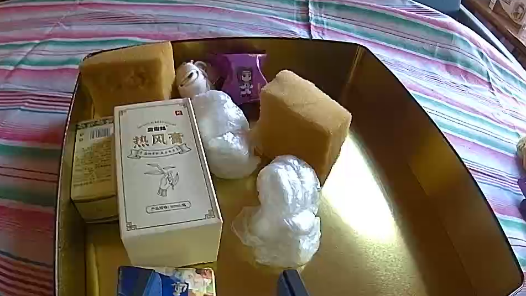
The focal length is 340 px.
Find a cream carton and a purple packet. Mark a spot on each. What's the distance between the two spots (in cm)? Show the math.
Cream carton: at (168, 211), depth ≈ 17.0 cm
Purple packet: at (242, 79), depth ≈ 27.1 cm
Gap in the image plane ≈ 11.1 cm
Depth gap = 27.1 - 17.0 = 10.1 cm
Distance = √(gap in the image plane² + depth gap²) = √(11.1² + 10.1²) = 15.0 cm
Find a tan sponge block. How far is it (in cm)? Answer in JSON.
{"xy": [303, 124], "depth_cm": 21.2}
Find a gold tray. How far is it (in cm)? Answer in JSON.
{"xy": [414, 259], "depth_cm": 21.8}
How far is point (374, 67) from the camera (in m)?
0.293
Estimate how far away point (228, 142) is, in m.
0.219
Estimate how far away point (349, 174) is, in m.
0.264
